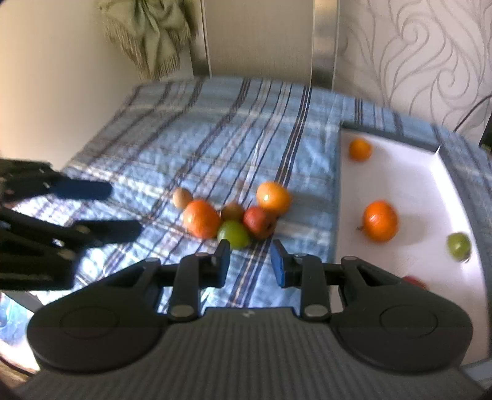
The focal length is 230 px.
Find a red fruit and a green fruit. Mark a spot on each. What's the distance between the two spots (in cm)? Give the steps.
Red fruit: pixel (260, 221), depth ≈ 20.6 cm
Green fruit: pixel (233, 231), depth ≈ 19.9 cm
Difference in the image plane ≈ 2.6 cm
Depth difference = 20.6 - 19.9 = 0.7 cm
Total distance = √(difference in the image plane² + depth difference²) = √(2.6² + 0.7²) = 2.7 cm
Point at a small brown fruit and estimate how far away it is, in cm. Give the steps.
Pixel: (181, 196)
Edges: (174, 205), (188, 190)
Size in pixels = √((188 - 174)² + (205 - 190)²) = 21 px
Real size ≈ 2.3 cm
Depth = focal length · real size / size in pixels = 230 · 2.3 / 21 = 25.2 cm
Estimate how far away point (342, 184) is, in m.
0.26
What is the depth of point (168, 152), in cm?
33.4
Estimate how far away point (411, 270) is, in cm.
17.0
